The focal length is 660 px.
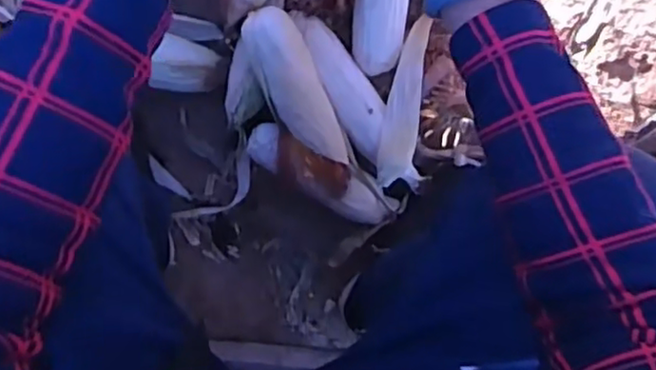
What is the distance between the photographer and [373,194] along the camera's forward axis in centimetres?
74.5

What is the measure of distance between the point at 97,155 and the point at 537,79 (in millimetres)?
248

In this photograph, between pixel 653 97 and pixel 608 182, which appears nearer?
pixel 608 182

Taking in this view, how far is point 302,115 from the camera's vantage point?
674 mm

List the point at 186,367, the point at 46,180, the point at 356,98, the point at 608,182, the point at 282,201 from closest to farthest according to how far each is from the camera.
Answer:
the point at 46,180, the point at 608,182, the point at 186,367, the point at 356,98, the point at 282,201

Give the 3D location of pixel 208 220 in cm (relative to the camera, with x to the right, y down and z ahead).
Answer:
(-14.2, 4.2, 78.1)

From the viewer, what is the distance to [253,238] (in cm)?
79.2

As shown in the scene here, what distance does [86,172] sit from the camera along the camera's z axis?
0.998ft

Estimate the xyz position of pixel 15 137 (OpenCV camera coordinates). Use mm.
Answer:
(-134, -20, 281)

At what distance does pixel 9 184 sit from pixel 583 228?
10.93 inches

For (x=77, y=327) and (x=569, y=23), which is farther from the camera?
(x=569, y=23)

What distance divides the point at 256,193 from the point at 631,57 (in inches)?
17.70

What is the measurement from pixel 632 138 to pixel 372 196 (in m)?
0.318

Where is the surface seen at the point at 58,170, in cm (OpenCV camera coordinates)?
(-12.2, -0.6, 29.6)

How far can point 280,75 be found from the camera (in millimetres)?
655

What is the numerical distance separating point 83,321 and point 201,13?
1.371 ft

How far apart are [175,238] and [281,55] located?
0.266m

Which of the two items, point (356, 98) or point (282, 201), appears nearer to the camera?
point (356, 98)

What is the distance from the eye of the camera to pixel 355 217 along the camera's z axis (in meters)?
0.754

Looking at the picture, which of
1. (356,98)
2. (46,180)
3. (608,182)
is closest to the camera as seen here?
(46,180)

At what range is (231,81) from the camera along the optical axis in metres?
0.718

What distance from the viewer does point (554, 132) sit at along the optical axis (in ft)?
1.168

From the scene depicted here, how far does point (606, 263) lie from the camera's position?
13.34 inches
